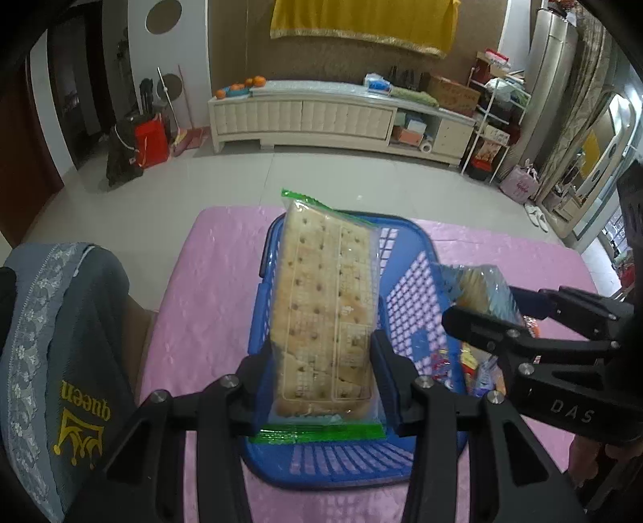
depth of point (410, 170)
I need it in mm. No need to be exact.
=> 1387
depth of point (201, 84)
I need it in mm. No need to be exact.
=> 1181
depth of point (142, 386)
I need it in mm. No need to be exact.
=> 232
depth of point (437, 109)
I need it in mm. No need to be exact.
=> 1158
depth of point (404, 315)
I need it in mm. No need to be exact.
=> 281
depth of point (425, 244)
I need it in mm. No need to be exact.
=> 253
What's the camera's distance to point (127, 291) (mm)? No need to be exact.
=> 474
